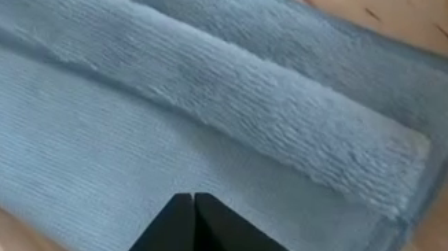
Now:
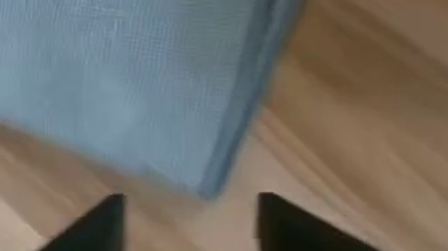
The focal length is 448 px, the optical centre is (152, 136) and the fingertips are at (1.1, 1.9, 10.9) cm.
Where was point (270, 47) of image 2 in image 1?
[394, 240]
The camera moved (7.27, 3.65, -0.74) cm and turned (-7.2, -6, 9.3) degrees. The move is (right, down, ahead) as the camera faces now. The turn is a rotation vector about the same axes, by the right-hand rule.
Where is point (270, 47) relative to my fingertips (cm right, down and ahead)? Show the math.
Same point in image 1: (394, 240)
Lens distortion: small
With the camera's turn undone = (394, 240) rotated by (7.2, 6, -9.3) degrees = (464, 141)
Disparity in x = 464 − 270 = 194 px
Pixels from centre = 464 − 152 = 312 px
Depth = (focal length × move right − pixels from centre × move ahead) ÷ disparity = (448 × 7.27 − 312 × (-0.74)) ÷ 194 = (3256.96 − (-230.88)) ÷ 194 = 3487.84 ÷ 194 = 18.0 cm
Right of the camera = (x − centre x) × depth ÷ focal length = (270 − 152) × 18.0 ÷ 448 = 4.7 cm
Down from the camera = (y − centre y) × depth ÷ focal length = (47 − 136) × 18.0 ÷ 448 = -3.6 cm
Offset = (right, down, depth) − fingertips = (4.7, -3.6, 18.0) − (1.1, 1.9, 10.9) = (3.6, -5.5, 7.1) cm
Between the fingers? no
